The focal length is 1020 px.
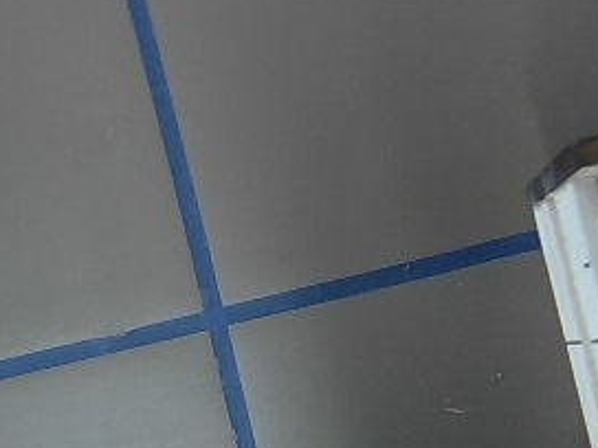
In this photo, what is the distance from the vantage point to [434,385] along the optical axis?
51.8cm

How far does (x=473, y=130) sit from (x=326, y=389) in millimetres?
150

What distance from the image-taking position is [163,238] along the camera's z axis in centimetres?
52.1

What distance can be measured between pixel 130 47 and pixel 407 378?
8.73 inches

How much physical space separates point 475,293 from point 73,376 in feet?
0.687

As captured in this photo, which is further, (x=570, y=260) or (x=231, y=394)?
(x=231, y=394)

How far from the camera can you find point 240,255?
52.0cm

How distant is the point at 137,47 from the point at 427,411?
238 millimetres

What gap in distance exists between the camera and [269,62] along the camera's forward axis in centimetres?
52.5

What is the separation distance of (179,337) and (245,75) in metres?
0.139

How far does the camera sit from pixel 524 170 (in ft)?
1.713

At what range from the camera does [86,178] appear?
0.523 meters

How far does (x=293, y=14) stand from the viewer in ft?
1.726

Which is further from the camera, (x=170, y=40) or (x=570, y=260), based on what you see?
(x=170, y=40)

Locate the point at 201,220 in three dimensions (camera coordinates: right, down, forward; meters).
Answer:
(-0.050, -0.002, 0.521)

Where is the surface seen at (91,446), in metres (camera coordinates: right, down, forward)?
(-0.107, 0.116, 0.516)

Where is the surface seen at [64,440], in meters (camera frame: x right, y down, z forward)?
(-0.121, 0.112, 0.516)

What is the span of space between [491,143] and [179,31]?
16.9 cm

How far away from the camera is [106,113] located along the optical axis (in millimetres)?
524

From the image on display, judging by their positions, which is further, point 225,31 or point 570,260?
point 225,31

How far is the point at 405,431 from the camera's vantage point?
0.517 m
